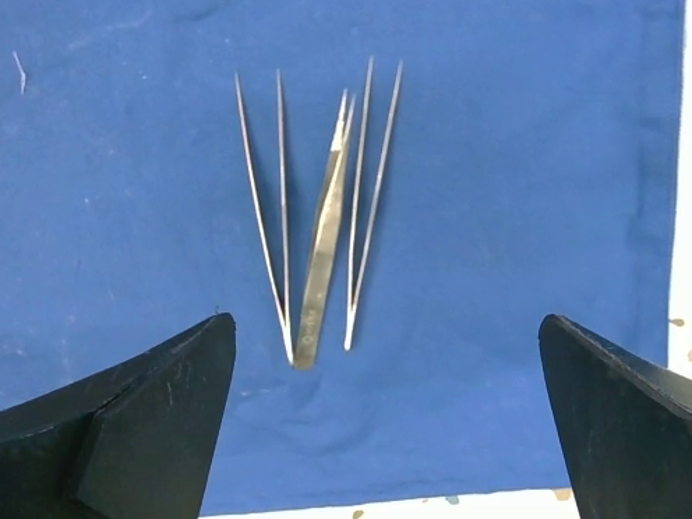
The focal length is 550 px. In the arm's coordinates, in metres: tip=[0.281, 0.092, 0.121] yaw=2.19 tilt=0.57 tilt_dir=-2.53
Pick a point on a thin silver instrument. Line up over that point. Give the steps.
Thin silver instrument: at (355, 286)
Where the gripper would land: (388, 235)
Offset right in the picture ≈ -0.015 m
Offset up in the picture ≈ -0.023 m
Picture right, in the arm's axes = (cos(yaw), sin(yaw)) = (cos(2.19), sin(2.19)) = (-0.580, 0.814)
Picture up, in the arm's axes = (-sin(yaw), cos(yaw)) = (-0.814, -0.580)
Move = offset right × picture right + offset up × picture up = -0.015 × (-0.580, 0.814) + (-0.023) × (-0.814, -0.580) = (0.027, 0.001) m
Goal = tip + move = (0.281, 0.092) + (0.027, 0.001) = (0.308, 0.093) m
Distance to move = √(0.027² + 0.001²) = 0.027 m
Lined up already (within 0.02 m)? 0.027 ≥ 0.02, so no
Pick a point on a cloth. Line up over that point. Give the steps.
Cloth: at (94, 212)
Where the gripper would land: (388, 235)
Offset right in the picture ≈ -0.130 m
Offset up in the picture ≈ 0.012 m
Picture right, in the arm's axes = (cos(yaw), sin(yaw)) = (cos(2.19), sin(2.19)) = (-0.580, 0.814)
Picture up, in the arm's axes = (-sin(yaw), cos(yaw)) = (-0.814, -0.580)
Move = offset right × picture right + offset up × picture up = -0.130 × (-0.580, 0.814) + 0.012 × (-0.814, -0.580) = (0.066, -0.113) m
Goal = tip + move = (0.281, 0.092) + (0.066, -0.113) = (0.347, -0.021) m
Distance to move = √(0.066² + (-0.113)²) = 0.131 m
Lined up already (within 0.02 m)? 0.131 ≥ 0.02, so no
